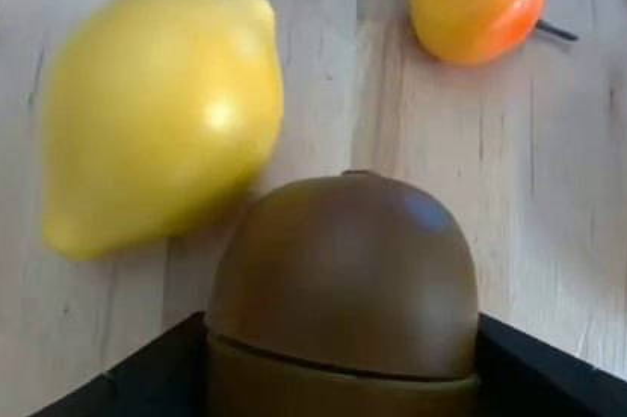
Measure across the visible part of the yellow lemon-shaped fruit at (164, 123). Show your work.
Actual size ≈ 4.4 cm
Edges: (41, 123), (280, 123)
Size in the image = 280 − 41 = 239 px
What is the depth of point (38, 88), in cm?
11.7
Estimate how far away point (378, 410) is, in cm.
7.3
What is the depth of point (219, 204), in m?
0.099
